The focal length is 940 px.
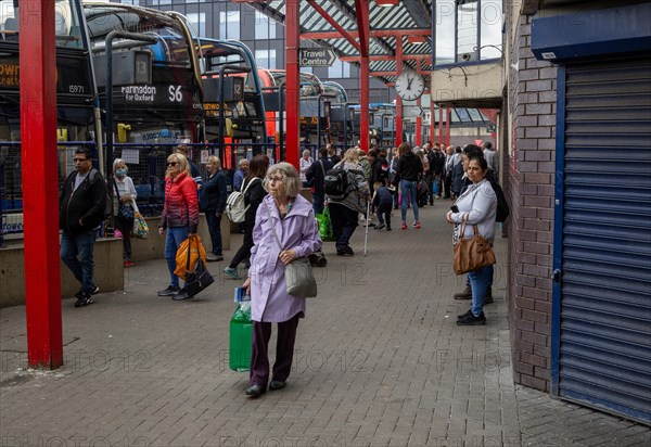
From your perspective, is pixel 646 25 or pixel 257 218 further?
pixel 257 218

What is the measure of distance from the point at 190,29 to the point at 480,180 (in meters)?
10.1

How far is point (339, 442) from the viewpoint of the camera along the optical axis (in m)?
5.44

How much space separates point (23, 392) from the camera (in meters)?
6.68

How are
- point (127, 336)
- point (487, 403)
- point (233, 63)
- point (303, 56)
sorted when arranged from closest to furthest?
point (487, 403), point (127, 336), point (303, 56), point (233, 63)

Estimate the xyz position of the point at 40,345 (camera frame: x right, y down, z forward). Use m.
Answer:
(-2.23, 0.96, 7.33)

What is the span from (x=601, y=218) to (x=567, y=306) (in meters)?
0.66

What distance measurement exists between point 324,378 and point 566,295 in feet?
6.31

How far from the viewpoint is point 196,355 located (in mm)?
7816

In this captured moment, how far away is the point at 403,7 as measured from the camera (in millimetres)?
33938

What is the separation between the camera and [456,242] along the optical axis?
29.4 ft

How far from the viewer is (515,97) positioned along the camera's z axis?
683cm

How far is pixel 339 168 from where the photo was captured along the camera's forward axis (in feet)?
46.5

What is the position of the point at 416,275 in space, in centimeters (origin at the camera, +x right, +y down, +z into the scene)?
(123, 70, 1270)

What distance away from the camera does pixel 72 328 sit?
9.03 metres

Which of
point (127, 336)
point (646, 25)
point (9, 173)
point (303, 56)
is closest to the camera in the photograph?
point (646, 25)

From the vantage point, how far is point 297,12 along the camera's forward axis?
1489cm

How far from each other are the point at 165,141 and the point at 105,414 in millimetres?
10966

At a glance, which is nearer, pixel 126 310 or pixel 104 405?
pixel 104 405

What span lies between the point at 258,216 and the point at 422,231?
1299cm

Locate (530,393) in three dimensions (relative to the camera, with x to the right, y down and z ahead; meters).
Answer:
(1.42, 1.18, 6.48)

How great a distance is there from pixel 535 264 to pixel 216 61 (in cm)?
1655
